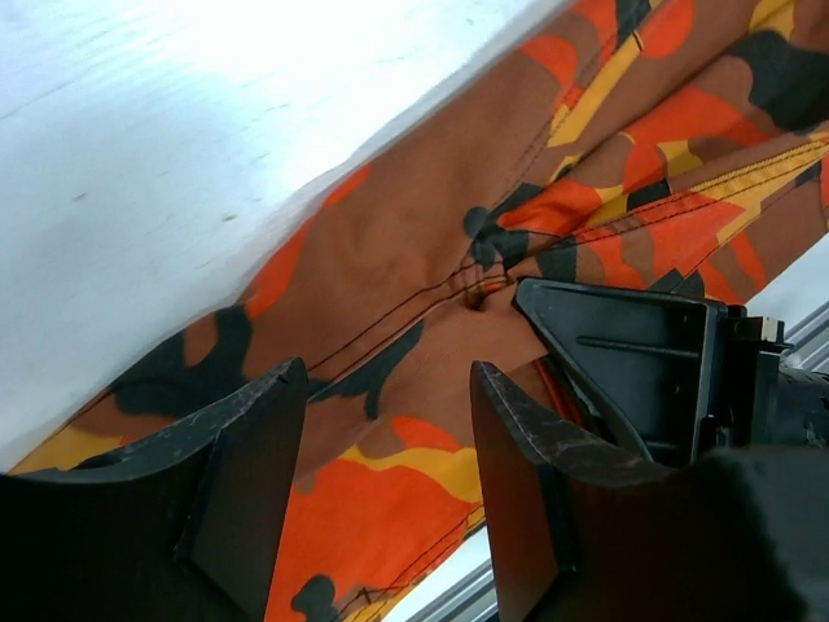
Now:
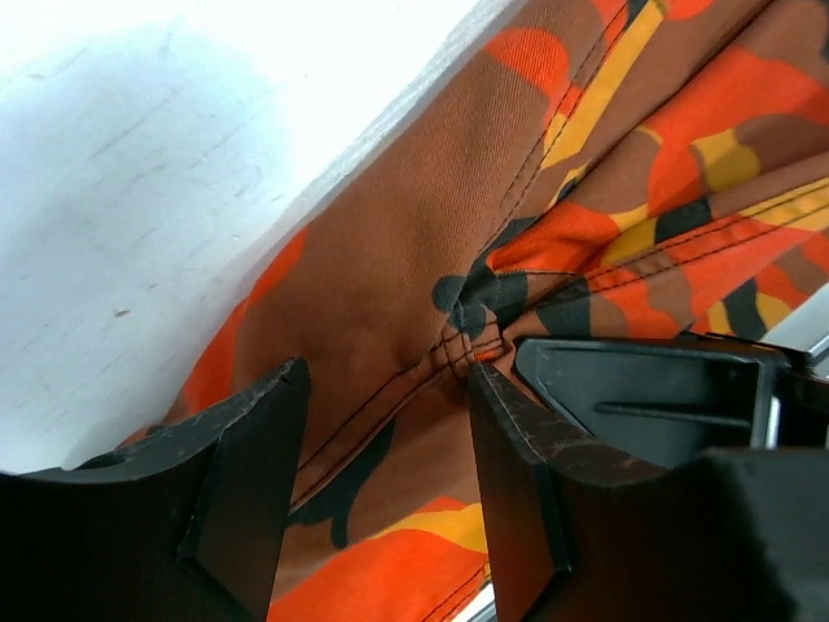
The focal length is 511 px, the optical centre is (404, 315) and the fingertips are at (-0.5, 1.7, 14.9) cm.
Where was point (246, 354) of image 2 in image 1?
[309, 258]
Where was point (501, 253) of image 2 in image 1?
[511, 215]
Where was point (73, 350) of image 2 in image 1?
[184, 242]
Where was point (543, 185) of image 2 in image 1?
[547, 161]
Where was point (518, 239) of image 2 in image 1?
[525, 203]
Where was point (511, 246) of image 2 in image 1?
[519, 209]
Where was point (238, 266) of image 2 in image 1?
[315, 186]
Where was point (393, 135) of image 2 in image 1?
[446, 101]
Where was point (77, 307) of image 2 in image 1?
[196, 206]
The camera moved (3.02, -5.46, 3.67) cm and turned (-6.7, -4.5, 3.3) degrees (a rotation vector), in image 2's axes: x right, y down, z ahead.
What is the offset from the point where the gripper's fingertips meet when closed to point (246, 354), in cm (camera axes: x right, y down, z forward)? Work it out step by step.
Match in image 1: (309, 258)
Lens distortion: small
Corrected for the turn = (309, 258) rotated by (6.7, 4.5, -3.3) degrees = (344, 202)
Disparity in y = 202 - 354 = -152 px
Pixels from centre = 202 - 315 = -113 px
Depth = (focal length * move down - pixels from centre * move ahead) / disparity = (511 * (-5.46) - (-113) * 3.67) / (-152) = (-2790.06 - (-414.71)) / (-152) = -2375.35 / (-152) = 15.6 cm
Right of the camera = (x - centre x) * depth / focal length = (246 - 404) * 15.6 / 511 = -4.8 cm
Down from the camera = (y - centre y) * depth / focal length = (354 - 315) * 15.6 / 511 = 1.2 cm
Offset = (right, down, depth) - fingertips = (-4.8, 1.2, 15.6) - (-0.5, 1.7, 14.9) = (-4.3, -0.5, 0.7) cm
Between the fingers? maybe
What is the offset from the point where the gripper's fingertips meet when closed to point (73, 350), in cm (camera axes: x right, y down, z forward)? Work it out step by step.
Match in image 1: (184, 242)
Lens distortion: small
Corrected for the turn = (184, 242) rotated by (6.7, 4.5, -3.3) degrees = (220, 195)
Disparity in y = 195 - 350 = -155 px
Pixels from centre = 195 - 315 = -120 px
Depth = (focal length * move down - pixels from centre * move ahead) / disparity = (511 * (-5.46) - (-120) * 3.67) / (-155) = (-2790.06 - (-440.4)) / (-155) = -2349.66 / (-155) = 15.2 cm
Right of the camera ≈ -10.0 cm
Down from the camera ≈ 1.0 cm
Offset = (right, down, depth) - fingertips = (-10.0, 1.0, 15.2) - (-0.5, 1.7, 14.9) = (-9.5, -0.7, 0.3) cm
Between the fingers? no
